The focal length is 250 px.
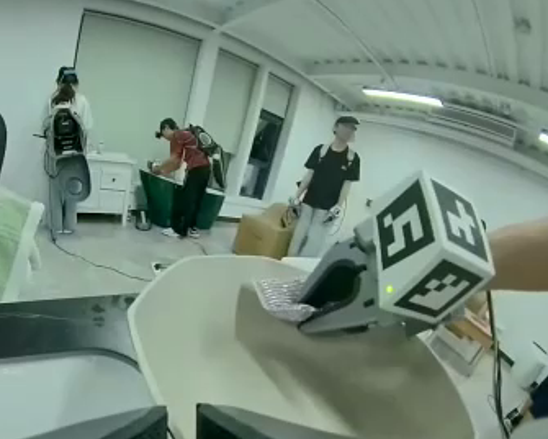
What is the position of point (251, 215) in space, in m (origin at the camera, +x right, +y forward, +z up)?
(-0.247, 2.810, 0.049)

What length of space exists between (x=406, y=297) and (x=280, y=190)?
4626mm

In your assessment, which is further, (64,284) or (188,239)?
(188,239)

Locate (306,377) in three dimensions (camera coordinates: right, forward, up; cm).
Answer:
(4.8, 25.4, -17.3)

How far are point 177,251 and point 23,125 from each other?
7.444 ft

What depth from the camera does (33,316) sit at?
17.6 cm

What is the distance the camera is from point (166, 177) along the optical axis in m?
2.71

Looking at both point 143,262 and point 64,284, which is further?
point 143,262

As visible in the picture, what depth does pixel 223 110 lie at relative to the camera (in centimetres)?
368.4

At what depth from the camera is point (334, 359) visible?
26.7 centimetres

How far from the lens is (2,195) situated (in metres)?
0.43

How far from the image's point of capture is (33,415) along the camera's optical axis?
9.5 centimetres

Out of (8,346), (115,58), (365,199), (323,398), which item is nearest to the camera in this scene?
(8,346)

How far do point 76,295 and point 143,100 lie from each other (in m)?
2.67

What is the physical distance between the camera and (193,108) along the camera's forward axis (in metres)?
3.28

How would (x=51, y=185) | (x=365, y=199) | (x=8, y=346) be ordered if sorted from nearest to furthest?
1. (x=8, y=346)
2. (x=51, y=185)
3. (x=365, y=199)

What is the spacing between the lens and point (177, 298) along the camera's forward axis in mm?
198

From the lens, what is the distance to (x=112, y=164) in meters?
2.30

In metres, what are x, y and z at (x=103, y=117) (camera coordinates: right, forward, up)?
(-1.923, 2.548, 1.386)

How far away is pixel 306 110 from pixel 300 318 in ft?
15.88

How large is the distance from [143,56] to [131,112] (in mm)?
738

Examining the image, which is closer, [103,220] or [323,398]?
[323,398]

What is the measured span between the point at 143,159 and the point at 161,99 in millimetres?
845
